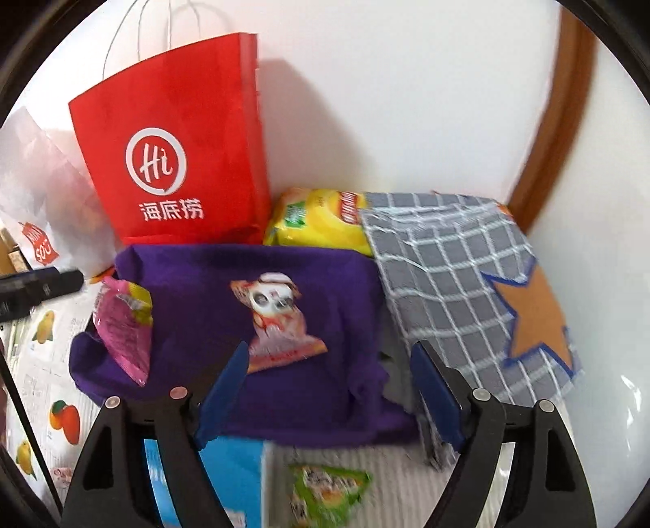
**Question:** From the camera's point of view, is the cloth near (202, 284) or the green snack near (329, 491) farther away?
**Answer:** I think the cloth.

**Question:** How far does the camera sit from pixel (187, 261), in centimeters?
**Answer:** Pixel (187, 261) sits about 28.9 cm away.

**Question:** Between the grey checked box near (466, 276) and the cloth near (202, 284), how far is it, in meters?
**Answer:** I get 0.333 m.

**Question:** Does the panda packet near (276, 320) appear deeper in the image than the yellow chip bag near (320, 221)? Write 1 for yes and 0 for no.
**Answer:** 0

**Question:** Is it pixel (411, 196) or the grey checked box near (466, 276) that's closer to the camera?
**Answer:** It's the grey checked box near (466, 276).

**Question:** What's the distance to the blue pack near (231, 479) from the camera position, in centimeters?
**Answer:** 11.3 cm, roughly.

